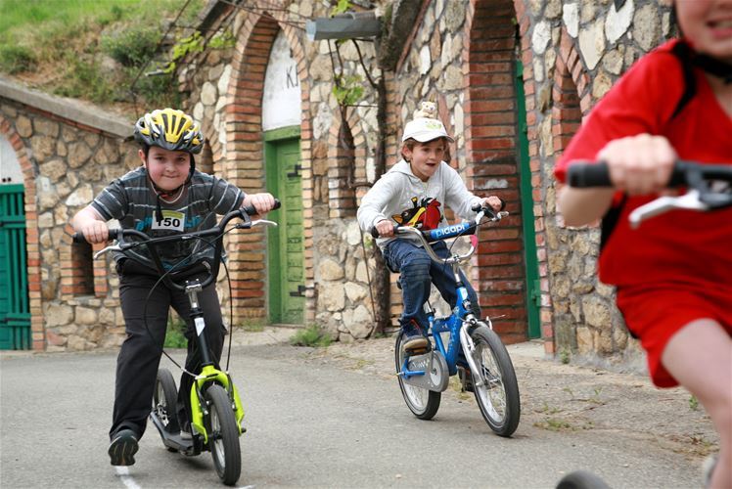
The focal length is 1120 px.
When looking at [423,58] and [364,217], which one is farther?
[423,58]

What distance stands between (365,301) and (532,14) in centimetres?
465

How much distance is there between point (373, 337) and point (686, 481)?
792 centimetres

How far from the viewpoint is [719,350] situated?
99.6 inches

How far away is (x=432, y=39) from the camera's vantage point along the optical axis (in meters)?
11.6

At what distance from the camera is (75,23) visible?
1895 cm

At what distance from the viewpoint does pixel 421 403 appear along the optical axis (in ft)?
23.6

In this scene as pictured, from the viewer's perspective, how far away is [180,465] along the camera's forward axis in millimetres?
6000

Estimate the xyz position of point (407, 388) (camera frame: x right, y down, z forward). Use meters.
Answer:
(0.27, 0.94, 7.31)

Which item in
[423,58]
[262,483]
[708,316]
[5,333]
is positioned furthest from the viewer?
[5,333]

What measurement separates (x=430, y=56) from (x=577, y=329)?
12.8 feet

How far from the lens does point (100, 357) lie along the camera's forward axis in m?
14.1

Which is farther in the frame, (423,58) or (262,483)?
(423,58)

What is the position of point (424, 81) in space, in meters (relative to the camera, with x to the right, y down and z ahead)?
(0.61, -1.71, 11.81)

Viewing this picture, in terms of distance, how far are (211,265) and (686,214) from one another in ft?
11.1

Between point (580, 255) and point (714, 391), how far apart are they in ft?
21.1

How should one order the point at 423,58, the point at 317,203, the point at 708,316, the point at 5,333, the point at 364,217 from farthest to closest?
the point at 5,333 → the point at 317,203 → the point at 423,58 → the point at 364,217 → the point at 708,316

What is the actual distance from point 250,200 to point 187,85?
1153 centimetres

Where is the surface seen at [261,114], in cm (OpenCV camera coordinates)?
(-148, -184, 1595)

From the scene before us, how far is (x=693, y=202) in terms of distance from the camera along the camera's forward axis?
222 centimetres

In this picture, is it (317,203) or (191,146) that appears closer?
(191,146)

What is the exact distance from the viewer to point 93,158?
16.7m

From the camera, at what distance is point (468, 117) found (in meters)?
10.6
